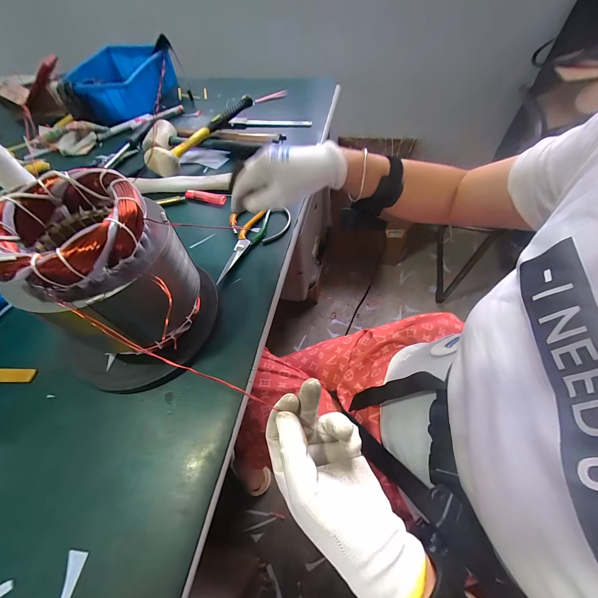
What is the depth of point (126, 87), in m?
0.673
